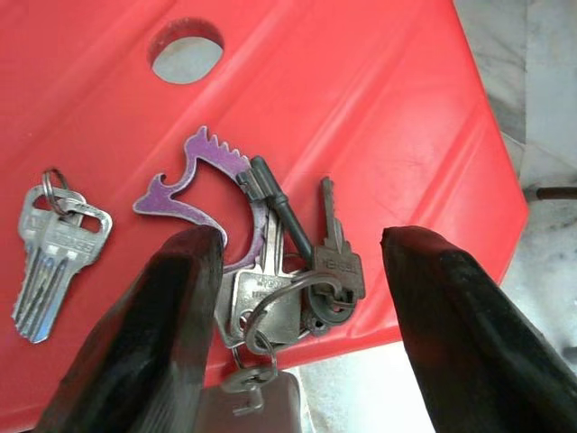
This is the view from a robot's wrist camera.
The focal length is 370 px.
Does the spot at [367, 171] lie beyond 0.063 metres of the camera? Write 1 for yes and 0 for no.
1
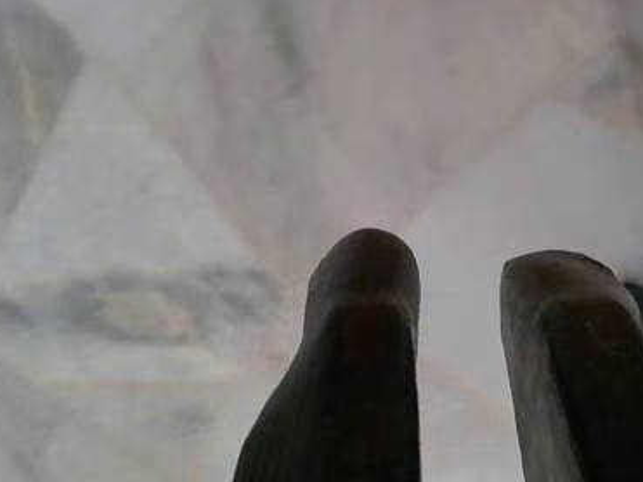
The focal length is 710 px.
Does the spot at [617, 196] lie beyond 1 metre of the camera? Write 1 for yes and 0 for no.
0
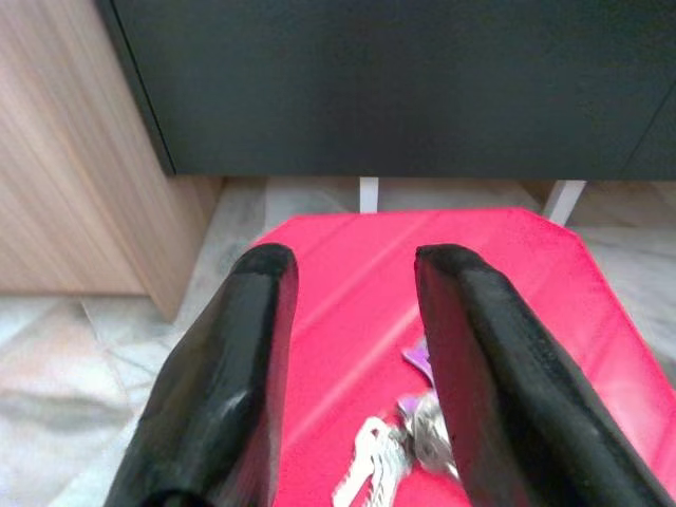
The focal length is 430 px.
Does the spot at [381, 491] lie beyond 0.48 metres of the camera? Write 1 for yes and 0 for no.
0
